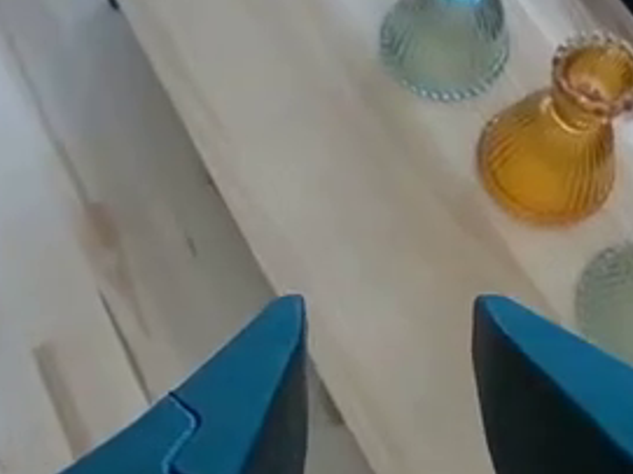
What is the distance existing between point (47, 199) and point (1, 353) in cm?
9.0

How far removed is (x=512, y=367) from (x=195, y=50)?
36.5 cm

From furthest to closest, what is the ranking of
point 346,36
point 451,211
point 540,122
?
point 346,36, point 451,211, point 540,122

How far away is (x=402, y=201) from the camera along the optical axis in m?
0.389

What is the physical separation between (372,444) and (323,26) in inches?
8.97

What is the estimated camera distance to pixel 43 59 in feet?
1.552

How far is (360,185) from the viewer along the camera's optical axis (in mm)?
393

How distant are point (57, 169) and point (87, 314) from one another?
0.091 m

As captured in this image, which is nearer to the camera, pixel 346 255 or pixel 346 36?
pixel 346 255

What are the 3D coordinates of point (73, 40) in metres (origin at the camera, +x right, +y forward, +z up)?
(-0.152, 0.477, 0.124)

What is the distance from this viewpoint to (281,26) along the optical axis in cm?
42.6

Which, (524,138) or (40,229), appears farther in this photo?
(40,229)

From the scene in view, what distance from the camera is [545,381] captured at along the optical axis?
8.1 centimetres

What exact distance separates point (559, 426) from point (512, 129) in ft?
1.004

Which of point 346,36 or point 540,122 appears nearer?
point 540,122

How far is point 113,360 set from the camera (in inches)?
16.16

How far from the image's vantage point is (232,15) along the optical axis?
0.430 m

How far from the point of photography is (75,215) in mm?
438

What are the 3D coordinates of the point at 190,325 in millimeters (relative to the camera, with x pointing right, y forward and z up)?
(-68, 416, -48)

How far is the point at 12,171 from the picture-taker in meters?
0.448

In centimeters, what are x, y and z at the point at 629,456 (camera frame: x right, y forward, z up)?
(2.7, 6.4, -1.9)

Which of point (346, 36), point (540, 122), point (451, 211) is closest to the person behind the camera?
point (540, 122)

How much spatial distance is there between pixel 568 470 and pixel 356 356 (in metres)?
0.288
